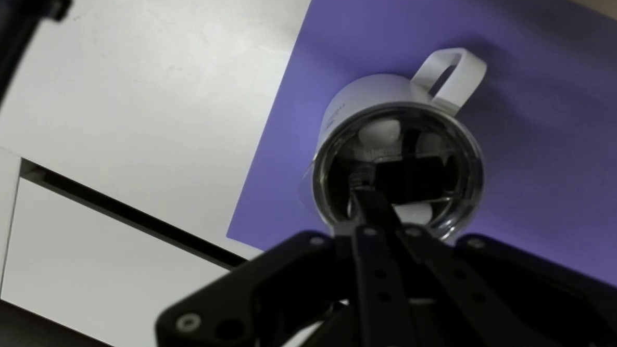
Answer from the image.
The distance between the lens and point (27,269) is 14 inches.
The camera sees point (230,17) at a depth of 10 inches.
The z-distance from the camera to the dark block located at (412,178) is 8 inches.
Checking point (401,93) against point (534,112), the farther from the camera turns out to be point (534,112).
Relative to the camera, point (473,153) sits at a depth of 7 inches.
